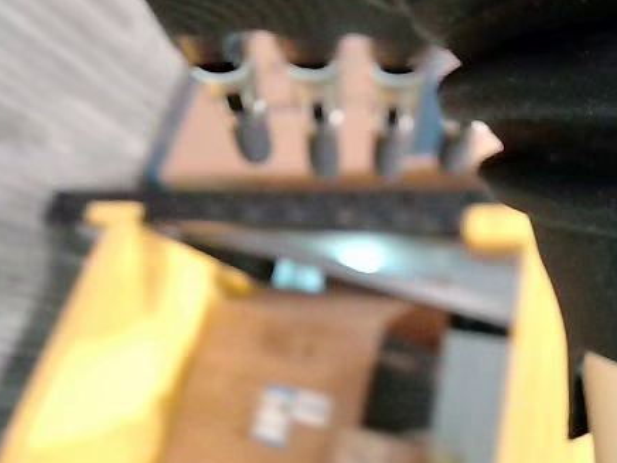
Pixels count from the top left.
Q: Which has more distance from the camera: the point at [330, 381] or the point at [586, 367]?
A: the point at [330, 381]
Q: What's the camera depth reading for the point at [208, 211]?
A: ~45.8 cm
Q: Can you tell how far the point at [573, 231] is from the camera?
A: ~7.2 cm
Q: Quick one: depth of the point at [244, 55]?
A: ~10.6 cm
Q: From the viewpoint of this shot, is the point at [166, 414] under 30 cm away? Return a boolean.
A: false
